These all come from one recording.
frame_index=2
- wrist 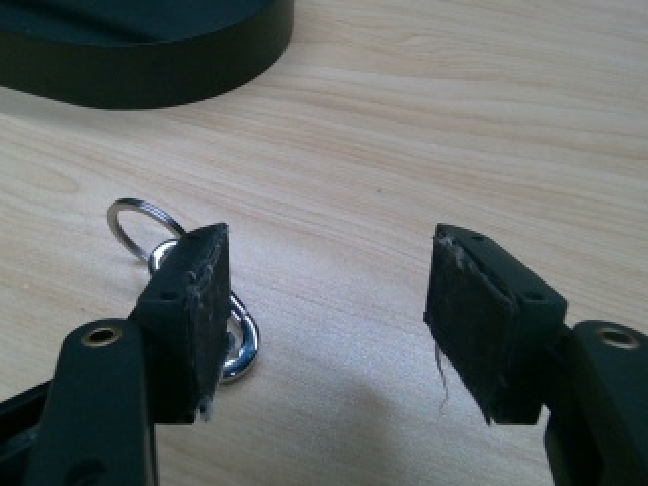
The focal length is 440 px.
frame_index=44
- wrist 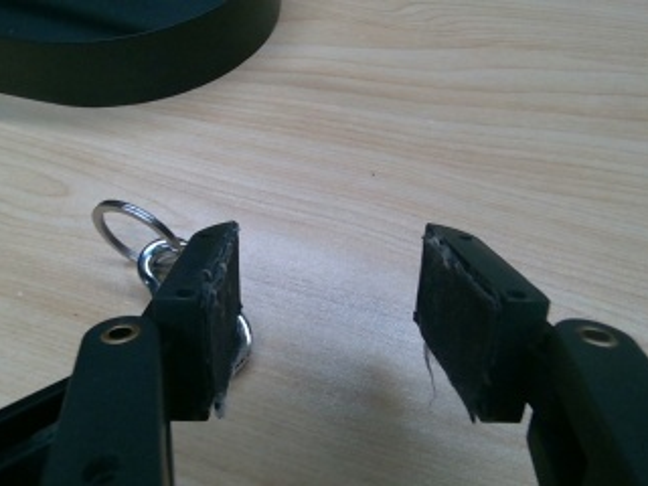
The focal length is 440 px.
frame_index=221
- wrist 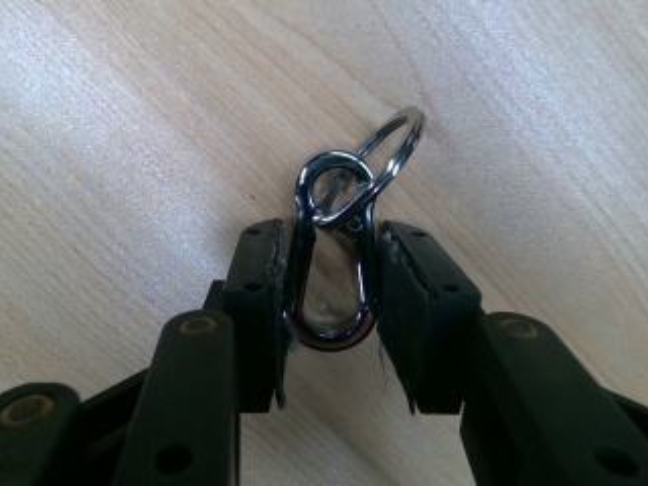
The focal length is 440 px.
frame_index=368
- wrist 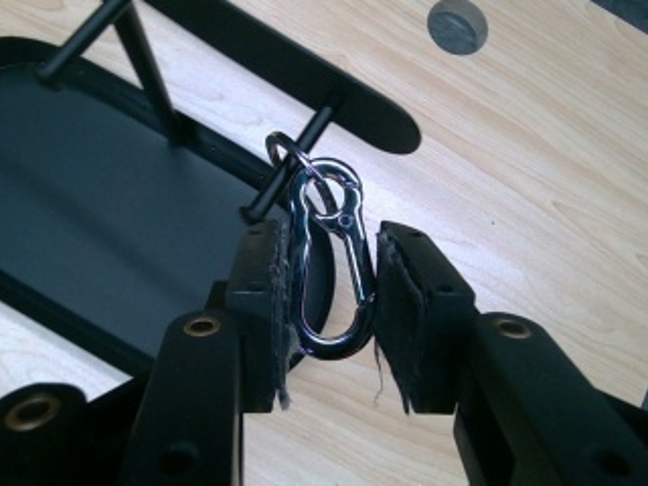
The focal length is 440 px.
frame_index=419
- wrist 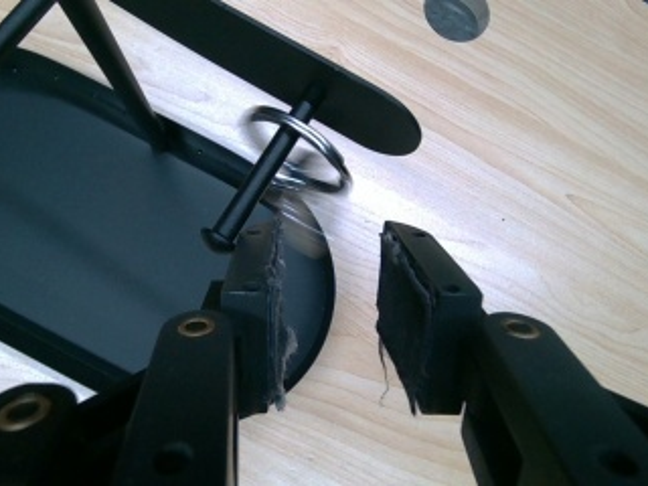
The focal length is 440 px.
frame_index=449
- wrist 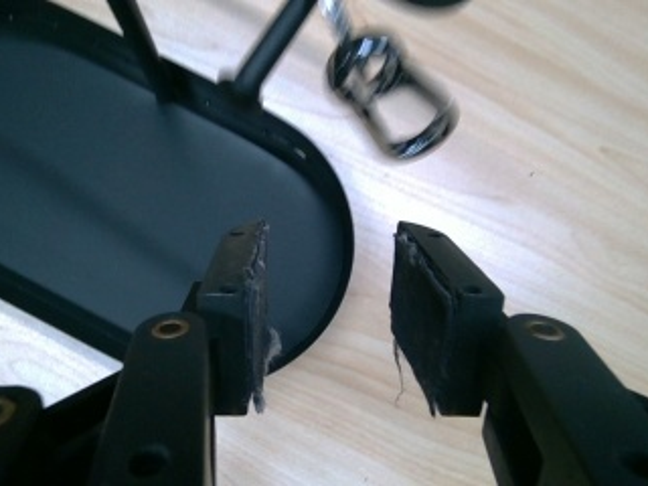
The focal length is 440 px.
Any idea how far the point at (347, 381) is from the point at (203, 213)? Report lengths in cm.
13.0 cm.
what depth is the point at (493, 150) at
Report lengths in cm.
29.1 cm.
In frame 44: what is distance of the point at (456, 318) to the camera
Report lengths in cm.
8.3 cm.
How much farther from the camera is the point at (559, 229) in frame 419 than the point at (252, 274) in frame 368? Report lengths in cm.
23.4 cm.
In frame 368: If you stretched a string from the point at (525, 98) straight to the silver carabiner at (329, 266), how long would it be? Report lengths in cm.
20.6 cm.
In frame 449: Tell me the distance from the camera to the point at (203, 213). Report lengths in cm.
25.8 cm.
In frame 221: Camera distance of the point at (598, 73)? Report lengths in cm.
10.3 cm.
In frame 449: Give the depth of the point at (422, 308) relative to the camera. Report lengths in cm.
9.0 cm.
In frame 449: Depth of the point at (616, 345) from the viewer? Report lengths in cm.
28.6 cm.
